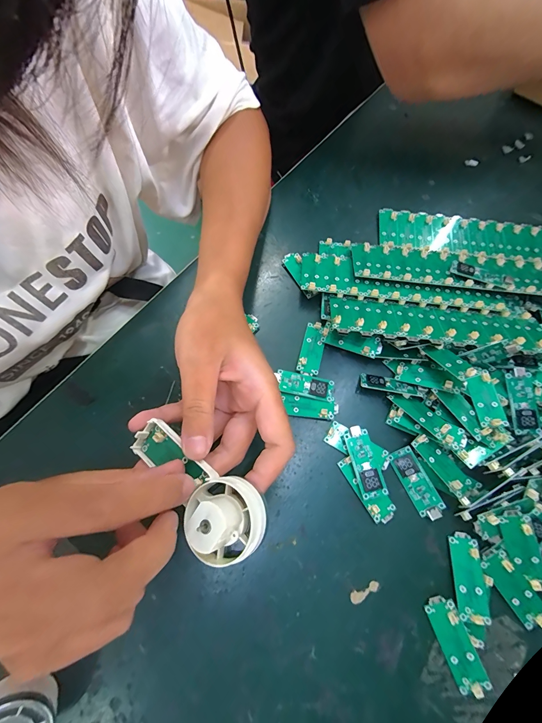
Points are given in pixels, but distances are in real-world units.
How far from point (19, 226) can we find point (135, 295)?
0.14 metres

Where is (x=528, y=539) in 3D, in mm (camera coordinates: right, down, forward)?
(173, 120, 205)

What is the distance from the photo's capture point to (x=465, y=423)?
0.760 ft

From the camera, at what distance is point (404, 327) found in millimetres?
250

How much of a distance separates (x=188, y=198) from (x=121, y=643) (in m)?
0.38

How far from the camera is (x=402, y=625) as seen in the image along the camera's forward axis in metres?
0.20

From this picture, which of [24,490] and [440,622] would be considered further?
[440,622]

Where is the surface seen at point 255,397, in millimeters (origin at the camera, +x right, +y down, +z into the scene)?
(-9, 21, 176)

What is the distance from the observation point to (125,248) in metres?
0.30

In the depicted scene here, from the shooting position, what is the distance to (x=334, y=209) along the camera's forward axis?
0.33 metres

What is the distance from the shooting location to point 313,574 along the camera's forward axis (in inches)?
8.23

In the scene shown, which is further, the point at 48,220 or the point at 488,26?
the point at 488,26

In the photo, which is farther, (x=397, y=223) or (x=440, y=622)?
(x=397, y=223)

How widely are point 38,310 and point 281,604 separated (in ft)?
0.96

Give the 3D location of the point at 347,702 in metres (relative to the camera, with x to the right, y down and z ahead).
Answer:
(0.046, 0.206, 0.185)

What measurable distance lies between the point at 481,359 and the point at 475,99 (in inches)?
12.49

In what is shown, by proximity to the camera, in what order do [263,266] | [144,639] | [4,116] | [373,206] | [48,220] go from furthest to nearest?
[373,206]
[263,266]
[48,220]
[144,639]
[4,116]

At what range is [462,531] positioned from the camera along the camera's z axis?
0.719ft

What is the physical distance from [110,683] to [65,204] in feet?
1.04

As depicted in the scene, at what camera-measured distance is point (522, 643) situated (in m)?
0.20

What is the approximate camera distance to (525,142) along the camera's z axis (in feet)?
1.21

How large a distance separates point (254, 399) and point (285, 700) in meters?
0.18

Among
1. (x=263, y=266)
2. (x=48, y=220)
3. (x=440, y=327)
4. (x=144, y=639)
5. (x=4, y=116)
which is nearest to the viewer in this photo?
(x=4, y=116)
